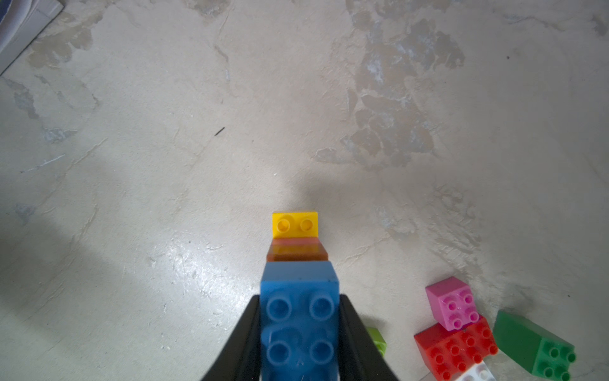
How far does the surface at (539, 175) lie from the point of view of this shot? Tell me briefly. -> 22.1cm or so.
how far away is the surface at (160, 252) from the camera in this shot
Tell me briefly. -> Roughly 20.1cm.
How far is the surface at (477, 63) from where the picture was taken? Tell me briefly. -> I'd estimate 21.6cm.
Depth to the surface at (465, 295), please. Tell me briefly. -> Looks like 19.4cm.
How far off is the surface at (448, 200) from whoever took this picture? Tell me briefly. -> Approximately 21.6cm.
